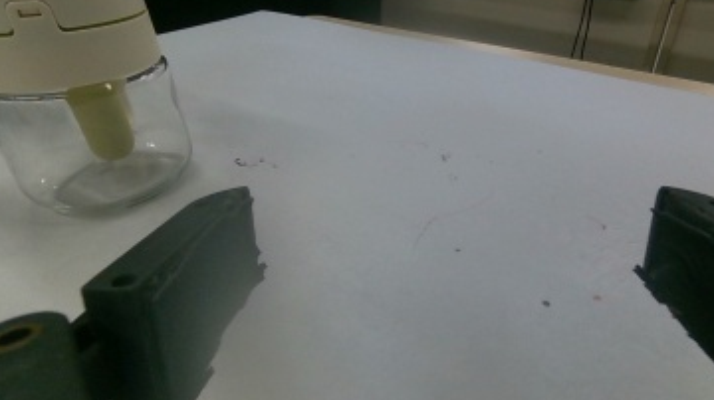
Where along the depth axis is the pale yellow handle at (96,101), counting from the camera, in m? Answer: 0.206 m
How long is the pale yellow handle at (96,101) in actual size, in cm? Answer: 3.7 cm
